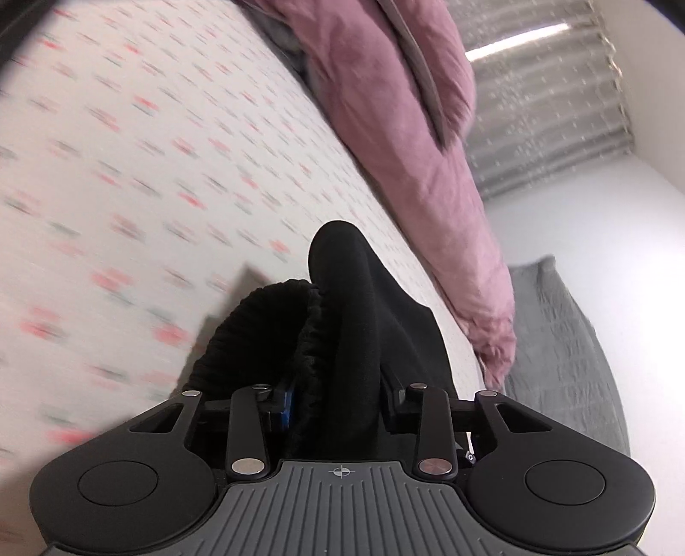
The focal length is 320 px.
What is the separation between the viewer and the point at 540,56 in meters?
1.523

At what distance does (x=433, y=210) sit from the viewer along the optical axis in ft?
2.033

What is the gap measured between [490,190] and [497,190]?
6.5cm

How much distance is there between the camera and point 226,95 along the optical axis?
238mm

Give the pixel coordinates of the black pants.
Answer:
(355, 299)

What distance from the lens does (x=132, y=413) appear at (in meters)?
0.102

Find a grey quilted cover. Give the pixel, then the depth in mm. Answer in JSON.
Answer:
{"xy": [564, 342], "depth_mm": 1406}

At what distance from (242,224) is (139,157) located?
8.7 cm

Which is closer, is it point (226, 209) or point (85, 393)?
point (85, 393)

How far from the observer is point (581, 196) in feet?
6.478

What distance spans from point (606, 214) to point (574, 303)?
3.049 ft

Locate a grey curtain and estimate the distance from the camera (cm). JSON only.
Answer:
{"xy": [547, 107], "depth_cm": 179.8}

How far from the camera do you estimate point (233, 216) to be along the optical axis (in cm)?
20.4

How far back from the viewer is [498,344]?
43.39 inches

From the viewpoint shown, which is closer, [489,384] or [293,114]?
[293,114]

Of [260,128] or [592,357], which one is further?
[592,357]

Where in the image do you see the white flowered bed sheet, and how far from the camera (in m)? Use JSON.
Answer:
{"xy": [128, 149], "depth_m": 0.133}

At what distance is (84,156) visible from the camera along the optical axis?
10.4cm

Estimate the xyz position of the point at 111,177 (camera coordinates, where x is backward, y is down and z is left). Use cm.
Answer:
(-12.1, -5.9, 11.6)

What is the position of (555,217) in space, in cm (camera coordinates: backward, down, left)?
(-203.9, -60.5, -163.6)

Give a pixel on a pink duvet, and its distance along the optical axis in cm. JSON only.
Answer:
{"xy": [385, 107], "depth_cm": 47.0}

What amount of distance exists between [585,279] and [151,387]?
2.223 m
